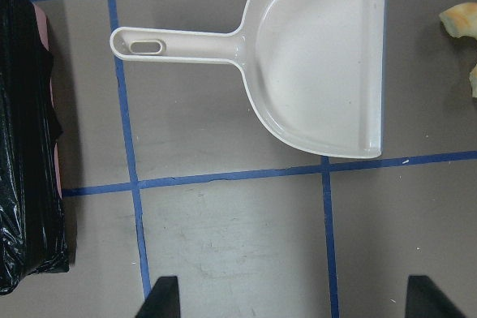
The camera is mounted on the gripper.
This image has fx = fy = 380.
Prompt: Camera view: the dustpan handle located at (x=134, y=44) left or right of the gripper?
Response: left

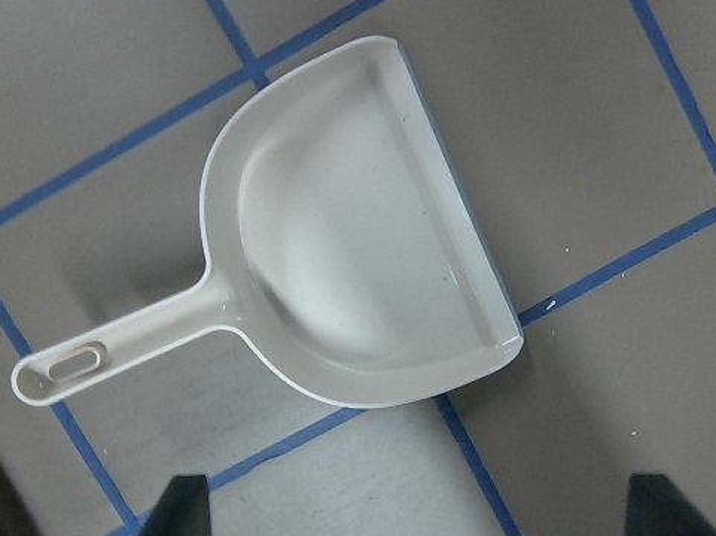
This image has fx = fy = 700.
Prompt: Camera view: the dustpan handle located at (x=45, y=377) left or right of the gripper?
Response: left

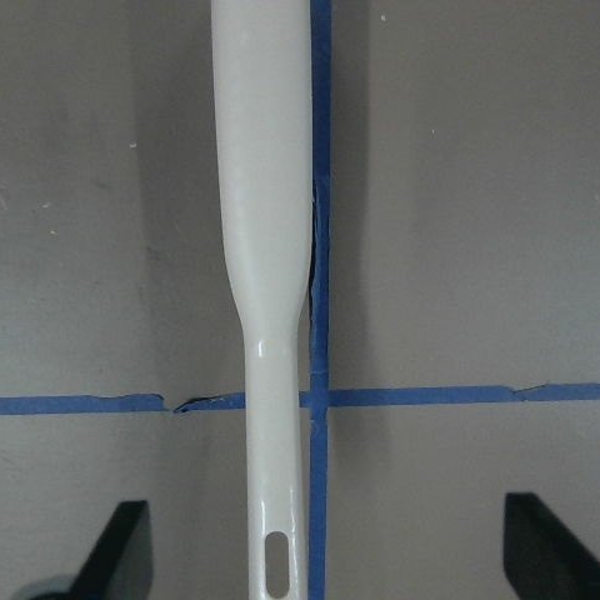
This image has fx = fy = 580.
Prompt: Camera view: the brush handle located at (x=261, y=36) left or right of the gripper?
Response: left

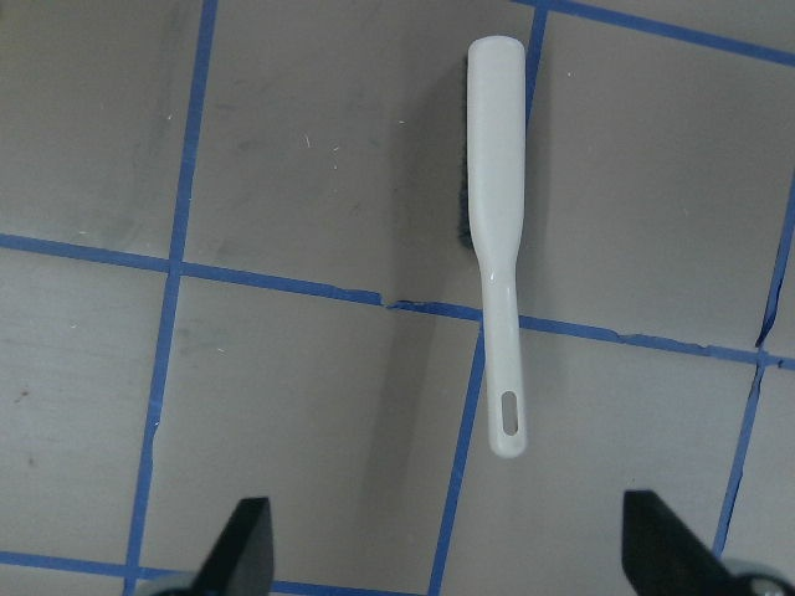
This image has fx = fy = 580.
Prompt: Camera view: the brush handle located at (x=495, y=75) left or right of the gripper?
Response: right

